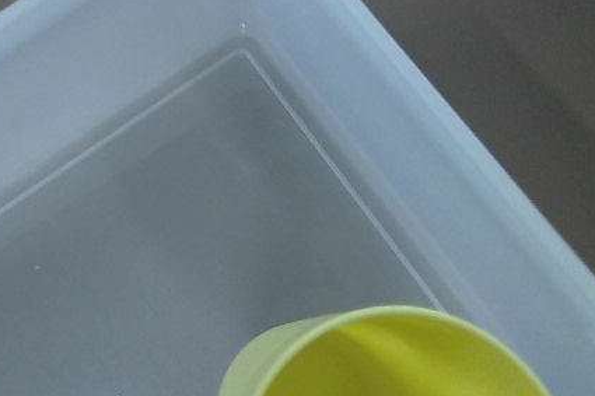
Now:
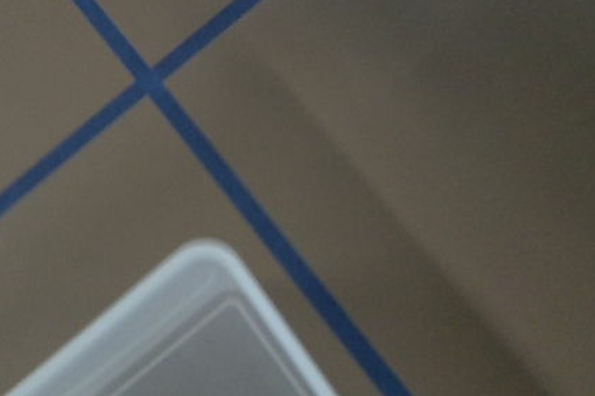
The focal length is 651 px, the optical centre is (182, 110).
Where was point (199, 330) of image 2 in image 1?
[203, 88]
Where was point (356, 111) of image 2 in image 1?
out of view
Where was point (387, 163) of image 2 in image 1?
out of view
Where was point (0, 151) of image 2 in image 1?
out of view
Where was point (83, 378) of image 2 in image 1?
[73, 129]
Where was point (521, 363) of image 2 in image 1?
[554, 126]
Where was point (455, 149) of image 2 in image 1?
out of view
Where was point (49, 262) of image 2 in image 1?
hidden
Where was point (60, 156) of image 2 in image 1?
out of view
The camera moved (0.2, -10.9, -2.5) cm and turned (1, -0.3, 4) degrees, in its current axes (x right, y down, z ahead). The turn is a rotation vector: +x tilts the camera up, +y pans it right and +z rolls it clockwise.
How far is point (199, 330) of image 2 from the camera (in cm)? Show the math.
Same point in image 1: (203, 88)
Lens distortion: small
Without the rotation = (203, 88) rotated by (-1, 0.3, -4) degrees = (205, 98)
Disparity in y = 98 − 330 = -232 px
Pixels from centre = 98 − 110 = -12 px
Depth = (focal length × move down − pixels from centre × move ahead) ÷ disparity = (651 × (-10.9) − (-12) × (-2.5)) ÷ (-232) = (-7095.9 − 30) ÷ (-232) = -7125.9 ÷ (-232) = 30.7 cm
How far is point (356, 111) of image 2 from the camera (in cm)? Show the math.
Same point in image 1: out of view, so can't triangulate
Depth ≈ 32.4 cm
